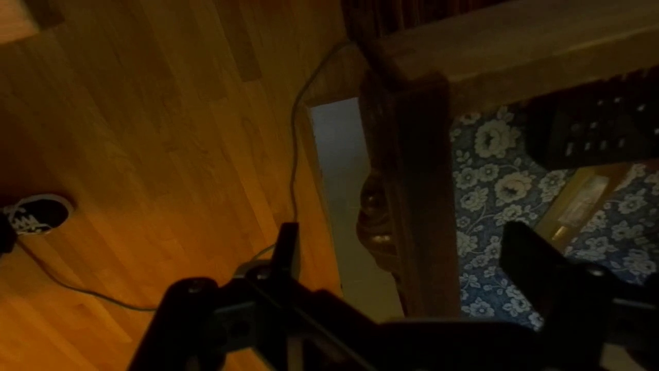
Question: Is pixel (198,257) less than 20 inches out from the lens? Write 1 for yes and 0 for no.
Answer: 0

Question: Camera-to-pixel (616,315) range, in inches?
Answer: Roughly 4.5 inches

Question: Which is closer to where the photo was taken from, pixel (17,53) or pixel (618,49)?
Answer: Pixel (618,49)

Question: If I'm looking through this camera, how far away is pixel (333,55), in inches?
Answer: Roughly 39.9 inches

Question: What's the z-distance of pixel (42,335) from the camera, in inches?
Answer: Roughly 58.6 inches

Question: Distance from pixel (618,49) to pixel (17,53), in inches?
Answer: Roughly 47.7 inches

